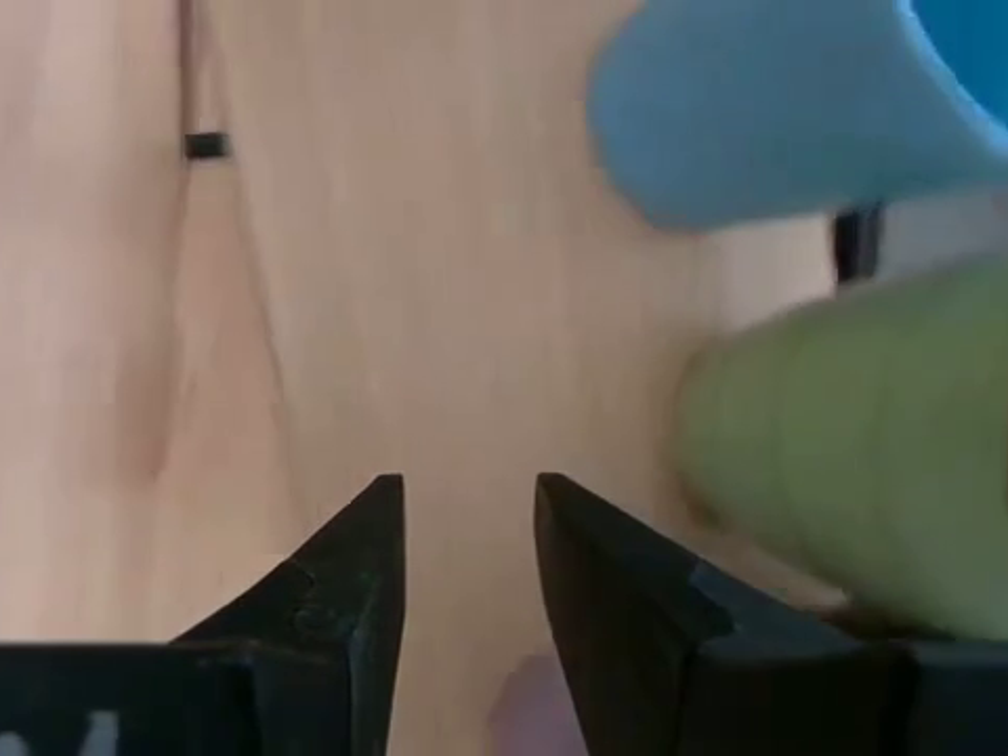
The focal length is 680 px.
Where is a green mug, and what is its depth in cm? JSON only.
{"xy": [887, 412], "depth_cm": 13.6}
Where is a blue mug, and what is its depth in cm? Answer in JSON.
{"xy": [784, 106], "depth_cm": 14.5}
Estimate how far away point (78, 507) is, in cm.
29.6
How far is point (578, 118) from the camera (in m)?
0.208
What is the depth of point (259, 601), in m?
0.065
